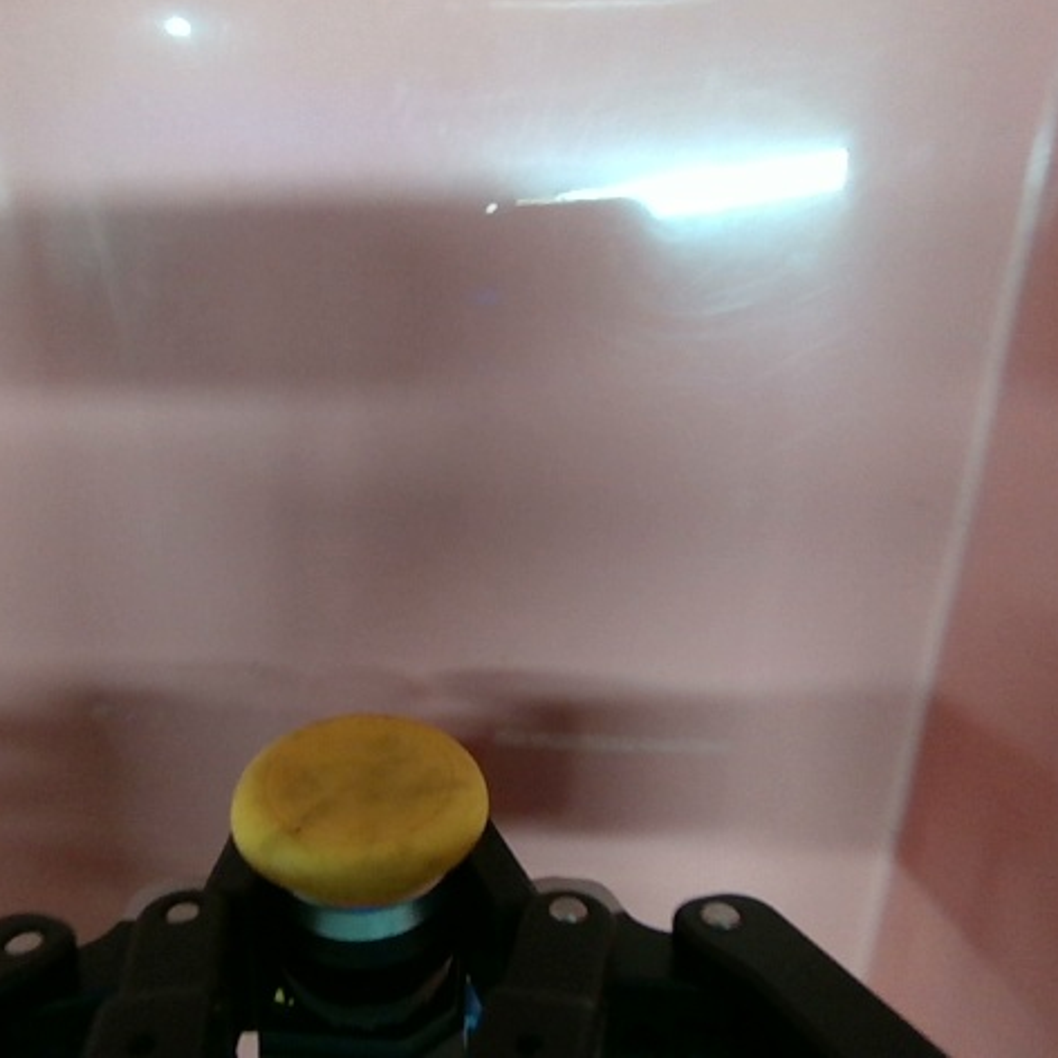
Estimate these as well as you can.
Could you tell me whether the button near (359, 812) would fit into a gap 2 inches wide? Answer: yes
